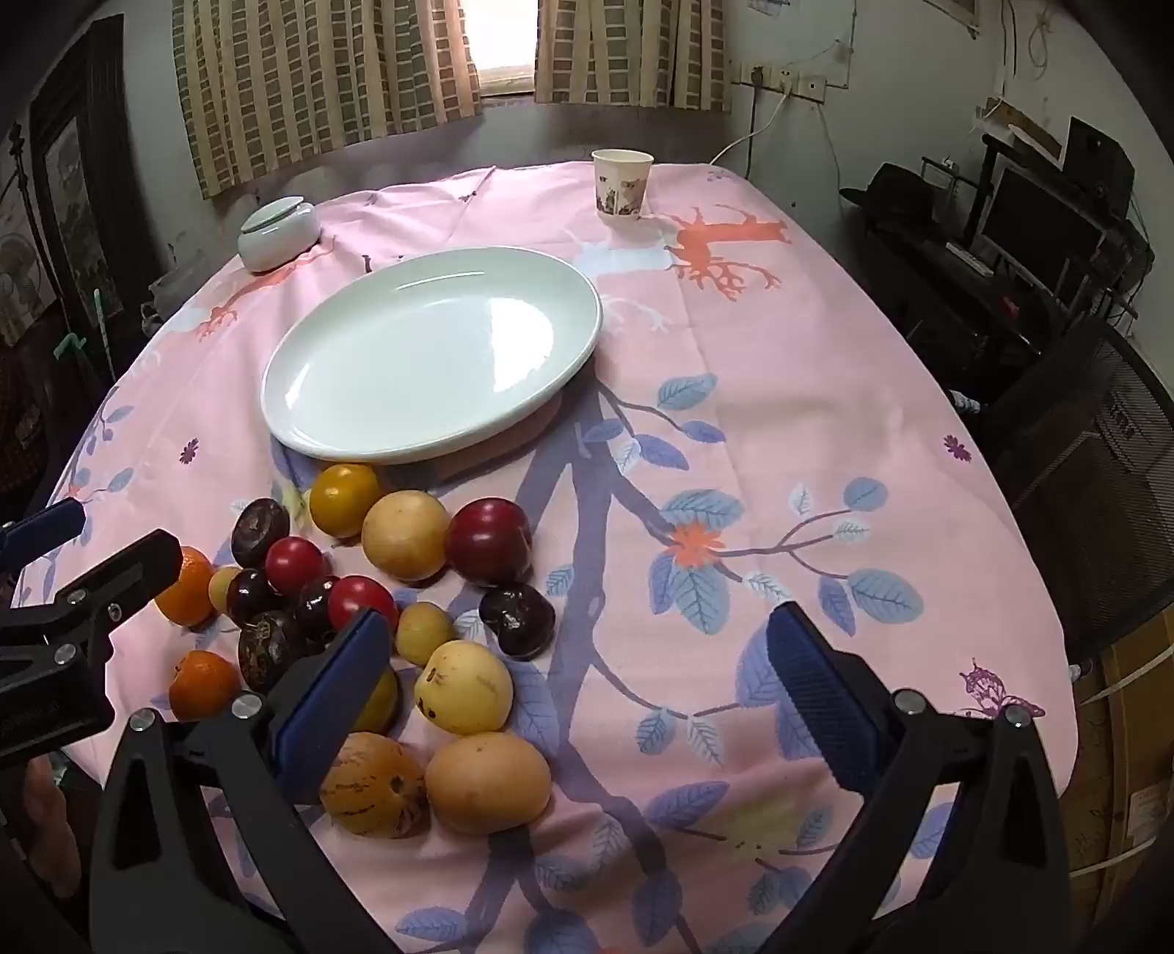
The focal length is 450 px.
Question: Would the striped yellow melon-like fruit seen at (373, 786) lead if the red plum and the striped yellow melon-like fruit seen at (373, 786) got reeled in toward the camera together?
Options: no | yes
Answer: yes

Question: If the items were listed from top to bottom as they appear in the image, would the red plum come after the striped yellow melon-like fruit seen at (373, 786)?
Options: yes | no
Answer: no

Question: Does the red plum fail to be nearer the lens than the striped yellow melon-like fruit seen at (373, 786)?
Options: yes | no
Answer: yes

